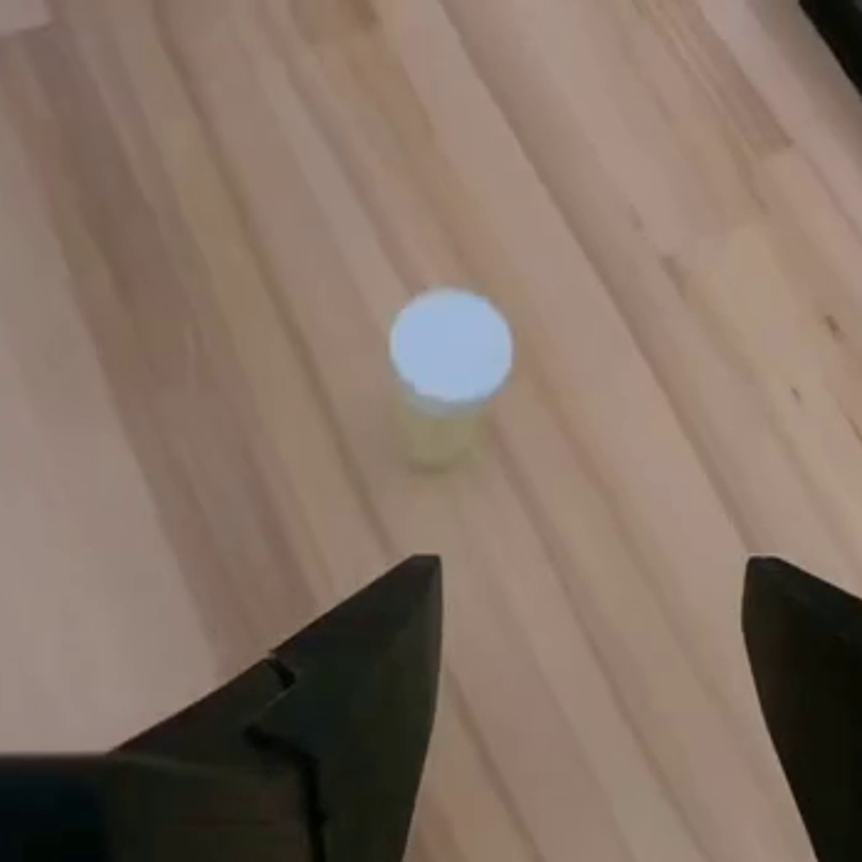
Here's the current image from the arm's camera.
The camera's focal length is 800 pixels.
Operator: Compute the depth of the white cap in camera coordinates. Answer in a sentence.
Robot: The white cap has a depth from the camera of 0.178 meters.
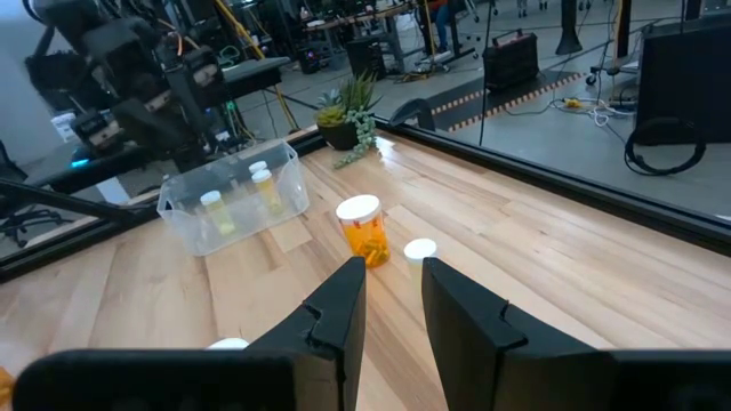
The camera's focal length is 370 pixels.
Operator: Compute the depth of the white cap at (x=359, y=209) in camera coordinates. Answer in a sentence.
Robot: The white cap at (x=359, y=209) has a depth from the camera of 0.376 meters.
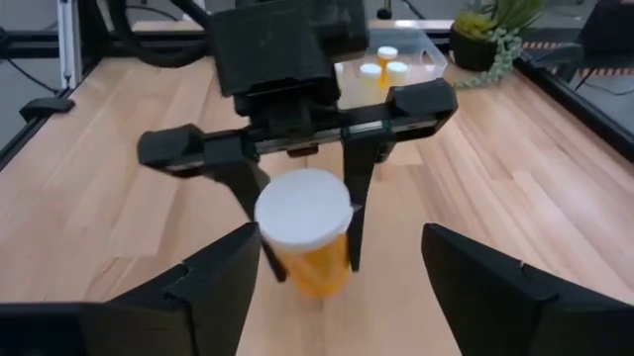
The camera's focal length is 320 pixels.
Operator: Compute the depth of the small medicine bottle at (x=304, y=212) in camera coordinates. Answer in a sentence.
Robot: The small medicine bottle at (x=304, y=212) has a depth from the camera of 0.155 meters.
